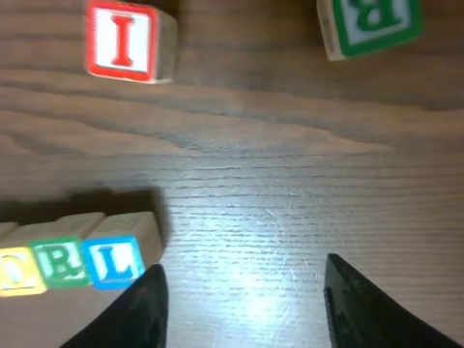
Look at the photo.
Q1. Is the TCP nearer the yellow block @ <14, 274> or the red-faced cube @ <130, 29>?
A1. The red-faced cube.

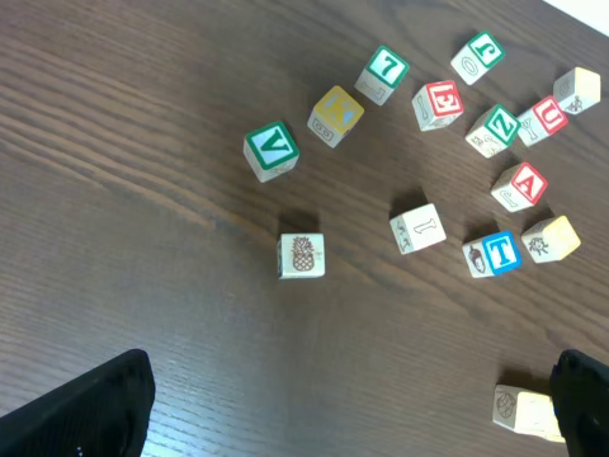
Q2. Is the TCP nearer the red-faced cube @ <519, 188> or the yellow-faced cube @ <336, 114>?
A2. The yellow-faced cube.

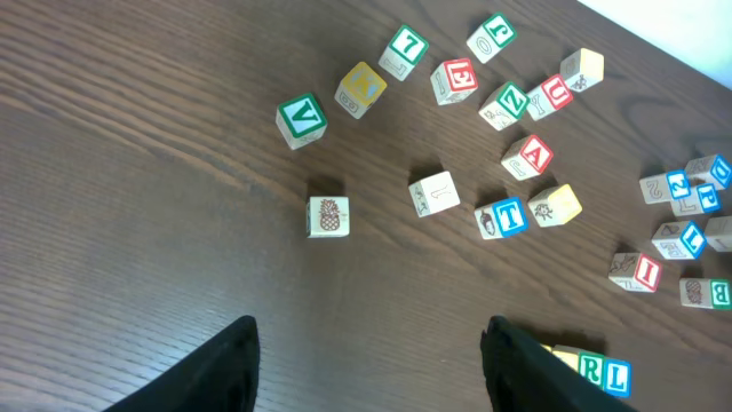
Q3. Is the TCP nearer the yellow-faced cube @ <361, 86> or the red-faced cube @ <453, 78>?
A3. The yellow-faced cube.

